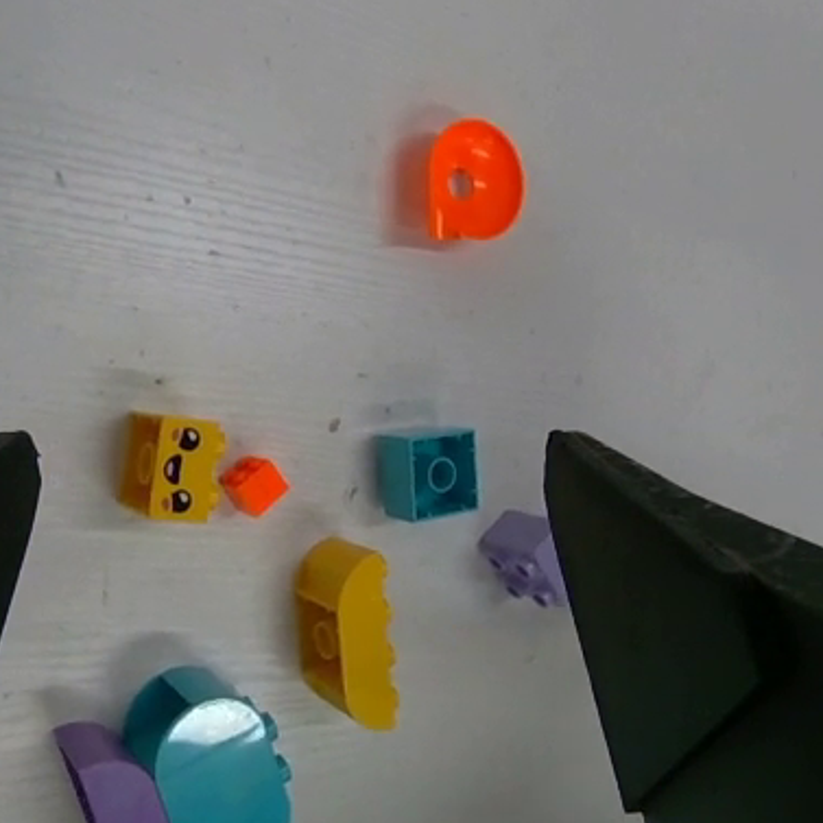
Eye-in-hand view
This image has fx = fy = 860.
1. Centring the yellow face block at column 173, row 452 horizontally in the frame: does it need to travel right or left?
Right.
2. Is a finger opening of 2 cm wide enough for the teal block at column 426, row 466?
No.
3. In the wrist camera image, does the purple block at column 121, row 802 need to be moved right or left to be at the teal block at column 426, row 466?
Right.
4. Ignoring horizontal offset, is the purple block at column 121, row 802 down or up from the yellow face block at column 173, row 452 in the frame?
Down.
